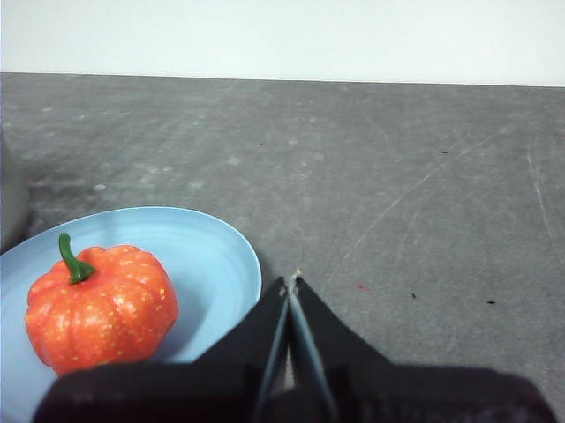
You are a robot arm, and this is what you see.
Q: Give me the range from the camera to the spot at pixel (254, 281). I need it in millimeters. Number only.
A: 276
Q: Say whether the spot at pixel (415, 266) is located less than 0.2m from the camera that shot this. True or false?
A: false
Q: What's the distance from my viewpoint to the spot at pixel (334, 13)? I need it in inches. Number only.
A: 26.6
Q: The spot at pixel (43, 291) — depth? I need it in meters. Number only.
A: 0.220
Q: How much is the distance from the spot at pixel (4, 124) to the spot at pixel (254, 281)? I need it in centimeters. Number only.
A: 52.4
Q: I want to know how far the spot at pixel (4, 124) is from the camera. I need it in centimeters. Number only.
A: 57.9
